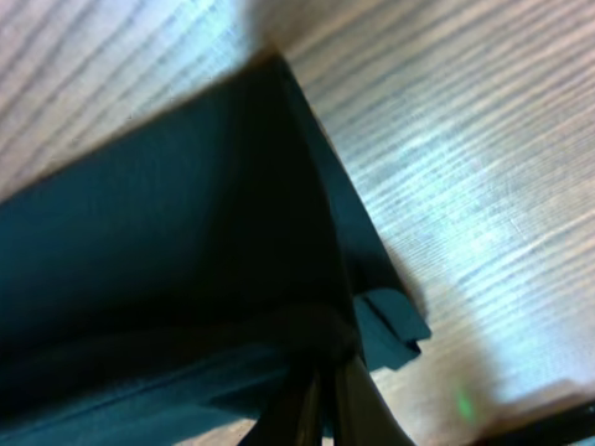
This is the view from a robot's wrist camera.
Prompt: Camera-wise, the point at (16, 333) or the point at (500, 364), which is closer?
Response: point at (16, 333)

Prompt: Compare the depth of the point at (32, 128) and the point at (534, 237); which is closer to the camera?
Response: point at (32, 128)

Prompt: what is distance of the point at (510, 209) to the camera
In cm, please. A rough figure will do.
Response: 22

